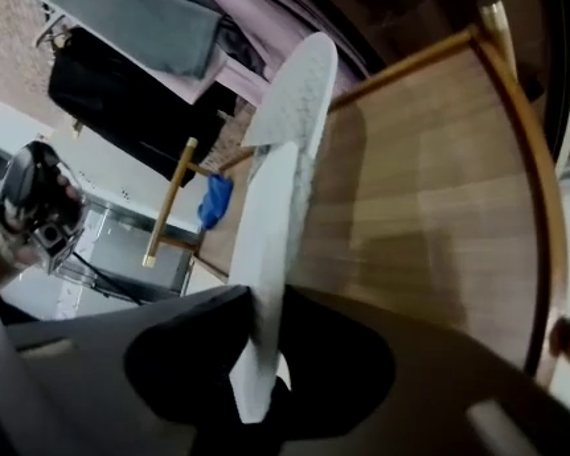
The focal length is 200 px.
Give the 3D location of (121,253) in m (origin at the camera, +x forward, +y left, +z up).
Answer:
(2.203, 2.160, -0.427)

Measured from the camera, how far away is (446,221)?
5.32 inches

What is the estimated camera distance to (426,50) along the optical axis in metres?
0.142

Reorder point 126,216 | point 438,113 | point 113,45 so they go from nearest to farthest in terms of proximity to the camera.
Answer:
point 438,113
point 113,45
point 126,216

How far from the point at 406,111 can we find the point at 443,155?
6.9 centimetres

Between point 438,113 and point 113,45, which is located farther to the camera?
point 113,45

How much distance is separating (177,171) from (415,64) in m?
0.586

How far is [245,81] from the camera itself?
0.384m

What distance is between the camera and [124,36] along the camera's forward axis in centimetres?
15.9

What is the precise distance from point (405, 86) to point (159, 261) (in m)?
3.089

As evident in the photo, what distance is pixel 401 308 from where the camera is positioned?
0.483ft

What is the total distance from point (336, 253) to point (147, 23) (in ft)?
1.313

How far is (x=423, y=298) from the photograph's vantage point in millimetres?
136

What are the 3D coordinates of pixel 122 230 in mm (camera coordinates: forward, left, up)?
(2163, 2116, -118)

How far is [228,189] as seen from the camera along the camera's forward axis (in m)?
0.484

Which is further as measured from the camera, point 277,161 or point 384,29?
point 384,29

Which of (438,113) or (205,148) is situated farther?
(205,148)

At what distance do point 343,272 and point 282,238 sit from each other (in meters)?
0.115

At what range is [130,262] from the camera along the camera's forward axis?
2296 mm

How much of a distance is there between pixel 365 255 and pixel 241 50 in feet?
1.492

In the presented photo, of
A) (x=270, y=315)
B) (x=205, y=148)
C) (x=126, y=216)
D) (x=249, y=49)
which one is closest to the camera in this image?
(x=270, y=315)

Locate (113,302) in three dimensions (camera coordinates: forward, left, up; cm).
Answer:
(214.1, 226.0, -111.5)

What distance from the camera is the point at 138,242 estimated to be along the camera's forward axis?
232.0 cm
